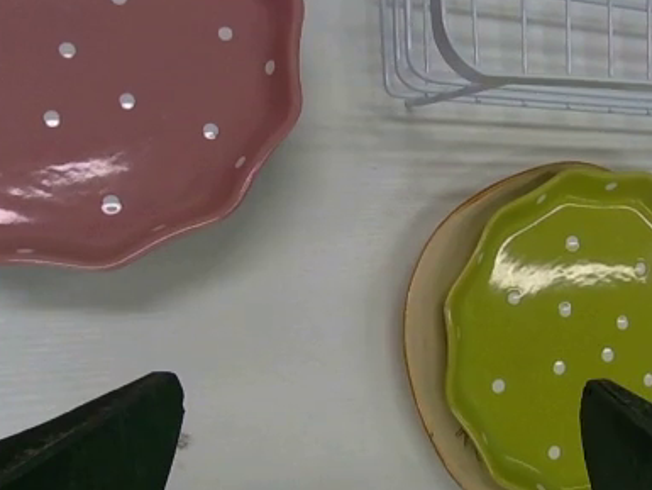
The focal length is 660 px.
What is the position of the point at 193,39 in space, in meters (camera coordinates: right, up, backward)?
(-0.055, 0.087, -0.301)

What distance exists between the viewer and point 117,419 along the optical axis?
0.395 ft

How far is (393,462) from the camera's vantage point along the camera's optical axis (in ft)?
1.149

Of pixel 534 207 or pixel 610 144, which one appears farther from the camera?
pixel 610 144

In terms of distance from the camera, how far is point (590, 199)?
361 millimetres

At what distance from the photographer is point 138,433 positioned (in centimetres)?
12.8

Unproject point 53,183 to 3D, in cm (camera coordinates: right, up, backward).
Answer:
(-10.7, 2.3, -27.9)

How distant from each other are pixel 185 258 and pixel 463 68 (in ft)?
0.520

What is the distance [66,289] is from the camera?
314 mm

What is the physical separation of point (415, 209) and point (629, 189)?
0.398 ft

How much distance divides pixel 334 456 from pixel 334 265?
10.1 centimetres

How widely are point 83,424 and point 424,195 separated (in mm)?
278

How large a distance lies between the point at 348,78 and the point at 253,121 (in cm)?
8.3

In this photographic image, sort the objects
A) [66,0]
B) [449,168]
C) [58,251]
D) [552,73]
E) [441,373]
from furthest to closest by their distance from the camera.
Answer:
[552,73] > [449,168] > [441,373] > [66,0] > [58,251]

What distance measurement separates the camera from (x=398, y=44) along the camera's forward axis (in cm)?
36.3

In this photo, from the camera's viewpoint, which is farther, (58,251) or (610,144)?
(610,144)

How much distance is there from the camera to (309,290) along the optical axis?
13.59 inches

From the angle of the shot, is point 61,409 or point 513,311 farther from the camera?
point 513,311

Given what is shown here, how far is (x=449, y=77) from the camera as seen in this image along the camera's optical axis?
379 millimetres

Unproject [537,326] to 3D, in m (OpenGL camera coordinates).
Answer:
(0.116, -0.044, -0.351)

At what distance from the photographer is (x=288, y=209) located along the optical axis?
13.61 inches

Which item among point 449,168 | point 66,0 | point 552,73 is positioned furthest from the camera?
point 552,73

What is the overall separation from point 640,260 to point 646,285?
0.015 m
